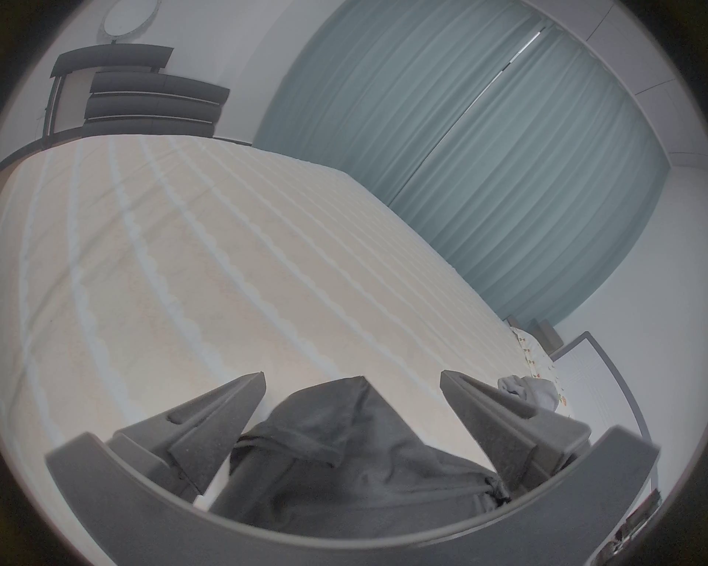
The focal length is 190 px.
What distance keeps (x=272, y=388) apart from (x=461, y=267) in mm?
1476

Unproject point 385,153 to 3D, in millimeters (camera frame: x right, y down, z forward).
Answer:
(235, -948, 1230)

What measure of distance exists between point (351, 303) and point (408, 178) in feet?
4.25

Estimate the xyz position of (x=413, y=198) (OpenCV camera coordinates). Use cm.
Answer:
(43.6, -60.8, 127.7)

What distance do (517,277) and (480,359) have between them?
1.18 meters

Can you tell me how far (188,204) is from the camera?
0.680ft

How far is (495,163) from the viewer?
95.9 centimetres

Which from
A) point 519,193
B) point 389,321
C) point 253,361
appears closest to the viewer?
point 253,361

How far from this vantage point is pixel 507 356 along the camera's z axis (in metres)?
0.60

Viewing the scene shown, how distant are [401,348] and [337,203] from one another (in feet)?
1.54

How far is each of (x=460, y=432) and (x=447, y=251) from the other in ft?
4.29

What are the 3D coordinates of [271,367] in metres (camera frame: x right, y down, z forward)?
(-0.073, 0.076, 0.154)

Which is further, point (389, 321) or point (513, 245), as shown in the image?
point (513, 245)

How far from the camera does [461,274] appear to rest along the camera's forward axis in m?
1.33

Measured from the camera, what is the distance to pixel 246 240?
23.6 centimetres

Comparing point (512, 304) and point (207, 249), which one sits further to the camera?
point (512, 304)

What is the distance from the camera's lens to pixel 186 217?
7.58 inches

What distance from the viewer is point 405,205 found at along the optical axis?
4.330 feet

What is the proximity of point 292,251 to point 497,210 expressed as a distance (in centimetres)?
140.9

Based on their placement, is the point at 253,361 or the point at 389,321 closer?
the point at 253,361

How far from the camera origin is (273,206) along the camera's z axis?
1.091 feet

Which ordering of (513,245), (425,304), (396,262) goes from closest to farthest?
(425,304) → (396,262) → (513,245)

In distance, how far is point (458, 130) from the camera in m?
0.97
